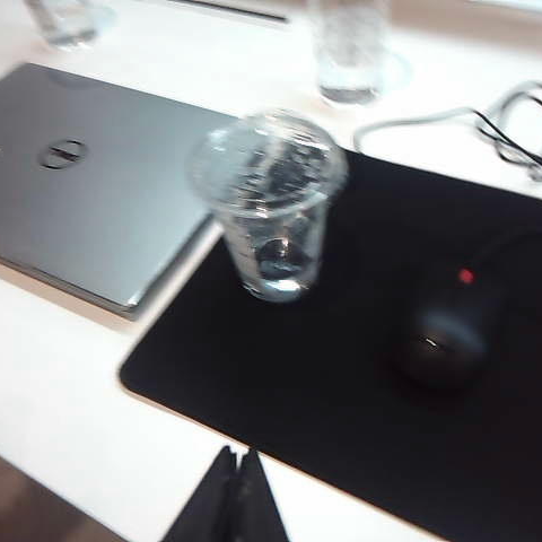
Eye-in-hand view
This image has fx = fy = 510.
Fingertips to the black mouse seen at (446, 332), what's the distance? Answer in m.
0.251 m
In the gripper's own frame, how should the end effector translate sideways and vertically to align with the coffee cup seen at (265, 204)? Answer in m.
left 0.009 m / down 0.040 m
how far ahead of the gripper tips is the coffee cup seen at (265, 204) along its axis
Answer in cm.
20.6 cm
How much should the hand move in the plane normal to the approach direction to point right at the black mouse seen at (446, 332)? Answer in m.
right 0.103 m / down 0.121 m
